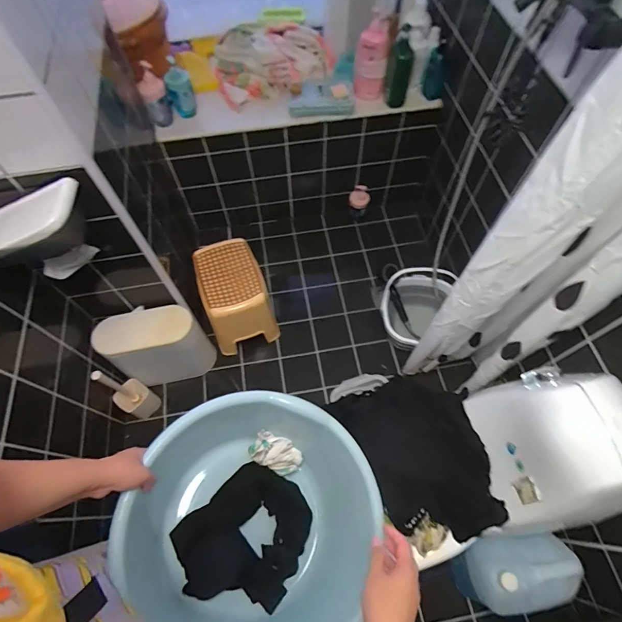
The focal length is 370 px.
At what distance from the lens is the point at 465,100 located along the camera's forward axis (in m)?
1.254

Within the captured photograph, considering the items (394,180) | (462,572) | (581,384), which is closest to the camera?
(581,384)

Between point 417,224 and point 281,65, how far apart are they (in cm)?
90.8

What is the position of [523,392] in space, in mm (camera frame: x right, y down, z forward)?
(437, 167, 773)

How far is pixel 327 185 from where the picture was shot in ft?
5.454

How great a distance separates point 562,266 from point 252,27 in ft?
4.344

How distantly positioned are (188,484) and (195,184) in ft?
3.819

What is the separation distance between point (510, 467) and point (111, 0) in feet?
5.797

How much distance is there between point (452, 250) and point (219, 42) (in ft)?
3.861

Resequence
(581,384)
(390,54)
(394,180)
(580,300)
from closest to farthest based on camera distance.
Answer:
(581,384) < (580,300) < (390,54) < (394,180)

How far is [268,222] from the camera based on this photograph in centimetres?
181.4

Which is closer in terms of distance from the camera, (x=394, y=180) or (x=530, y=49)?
(x=530, y=49)

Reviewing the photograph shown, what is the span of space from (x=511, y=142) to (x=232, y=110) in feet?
3.313

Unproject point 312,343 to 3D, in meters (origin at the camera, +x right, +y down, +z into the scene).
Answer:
(0.004, 0.131, 1.530)

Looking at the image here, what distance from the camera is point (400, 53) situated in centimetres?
123.2

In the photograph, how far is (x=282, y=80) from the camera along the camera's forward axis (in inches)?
55.05

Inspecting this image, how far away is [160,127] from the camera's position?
54.32 inches

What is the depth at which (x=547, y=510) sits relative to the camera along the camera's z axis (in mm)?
701

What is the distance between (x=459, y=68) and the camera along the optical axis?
4.233 ft

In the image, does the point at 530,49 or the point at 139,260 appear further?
the point at 139,260

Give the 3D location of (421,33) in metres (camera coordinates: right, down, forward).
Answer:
(0.359, -0.901, 1.216)

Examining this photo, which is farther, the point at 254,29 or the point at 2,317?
the point at 254,29

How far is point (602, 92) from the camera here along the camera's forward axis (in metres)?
0.498
